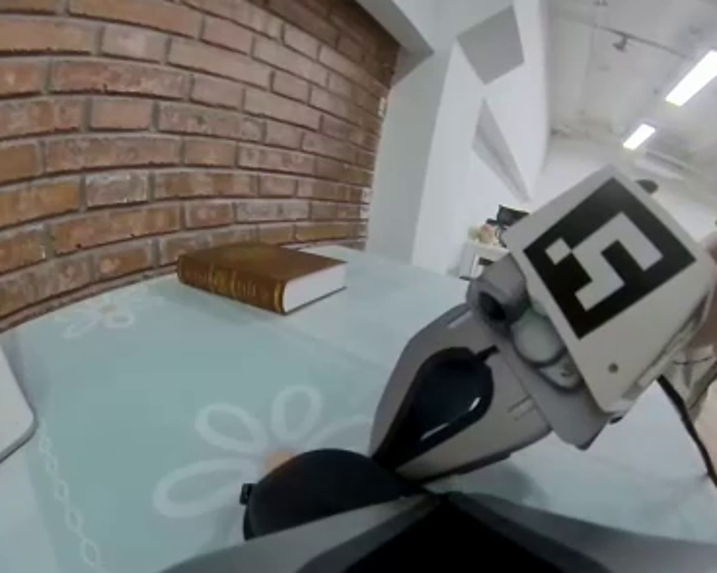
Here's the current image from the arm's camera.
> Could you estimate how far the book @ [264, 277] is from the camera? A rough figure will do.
~39 cm
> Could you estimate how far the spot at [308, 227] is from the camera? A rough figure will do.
~86 cm
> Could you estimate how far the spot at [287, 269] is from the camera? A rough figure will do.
~42 cm
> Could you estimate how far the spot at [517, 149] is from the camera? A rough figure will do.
~225 cm
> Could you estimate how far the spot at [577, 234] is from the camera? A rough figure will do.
~10 cm
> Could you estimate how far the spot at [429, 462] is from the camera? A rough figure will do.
~13 cm
